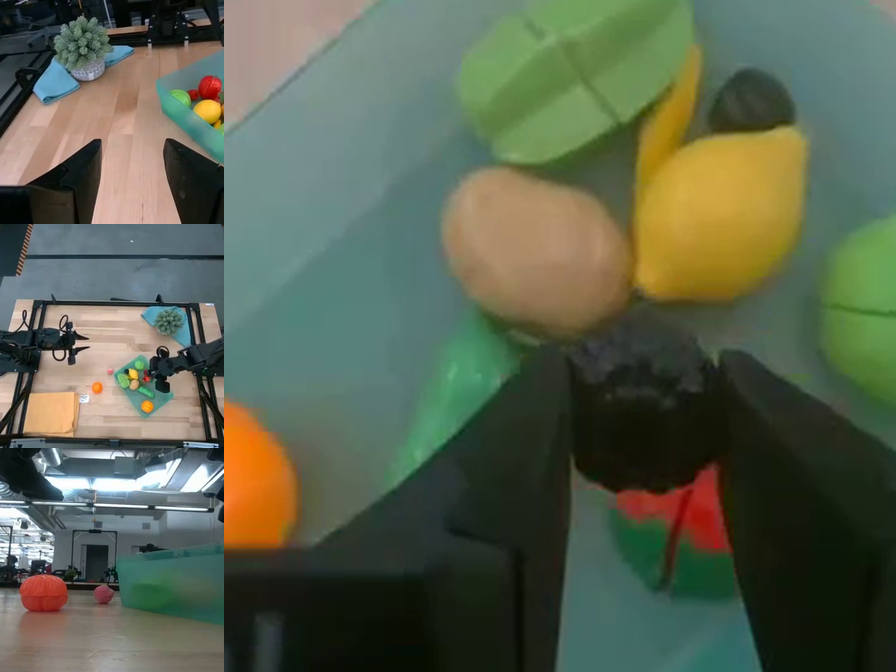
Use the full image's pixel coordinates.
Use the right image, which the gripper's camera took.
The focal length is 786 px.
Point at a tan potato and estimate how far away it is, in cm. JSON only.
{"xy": [538, 248], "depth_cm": 21.4}
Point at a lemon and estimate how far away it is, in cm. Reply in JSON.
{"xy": [724, 209], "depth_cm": 20.6}
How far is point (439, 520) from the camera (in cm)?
6.1
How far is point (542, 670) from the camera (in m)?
0.075
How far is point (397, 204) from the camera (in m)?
0.266
